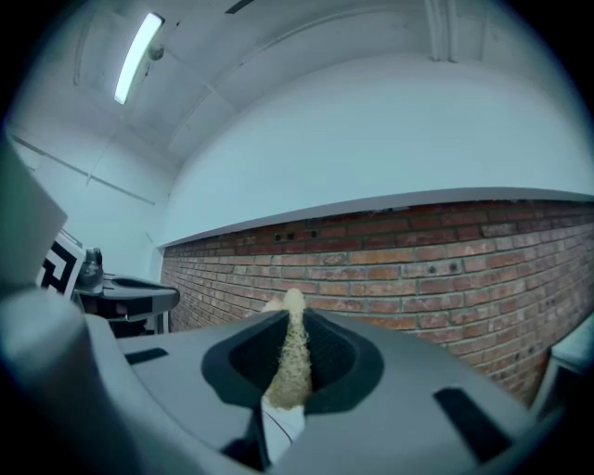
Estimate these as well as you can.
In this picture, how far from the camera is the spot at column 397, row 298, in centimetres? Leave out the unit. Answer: 40.0
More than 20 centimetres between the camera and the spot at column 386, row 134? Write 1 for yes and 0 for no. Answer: 1
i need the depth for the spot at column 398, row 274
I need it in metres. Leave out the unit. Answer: 0.419
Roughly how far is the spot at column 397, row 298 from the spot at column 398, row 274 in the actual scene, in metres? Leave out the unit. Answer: 0.083
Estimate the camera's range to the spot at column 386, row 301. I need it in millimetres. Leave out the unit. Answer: 414
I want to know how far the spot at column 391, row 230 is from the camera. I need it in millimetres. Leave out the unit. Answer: 466
